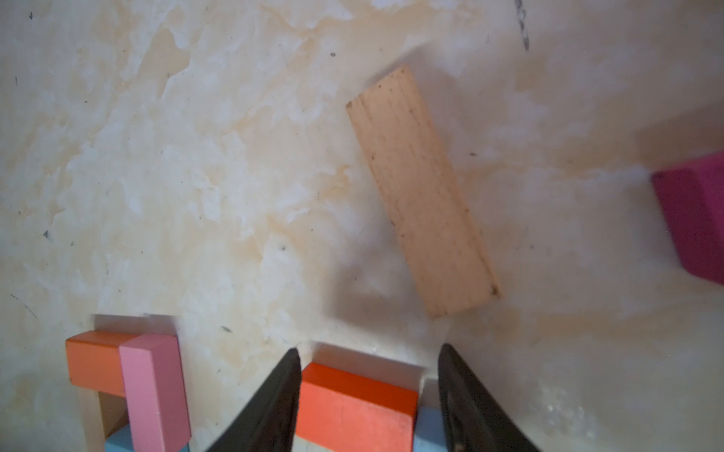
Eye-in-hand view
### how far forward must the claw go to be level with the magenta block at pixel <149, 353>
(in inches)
~1.1 in

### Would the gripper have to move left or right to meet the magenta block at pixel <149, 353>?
left

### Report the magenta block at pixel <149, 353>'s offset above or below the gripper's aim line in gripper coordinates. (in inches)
down 1.3 in

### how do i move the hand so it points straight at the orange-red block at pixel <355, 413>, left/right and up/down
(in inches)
left 0.1 in and down 0.7 in

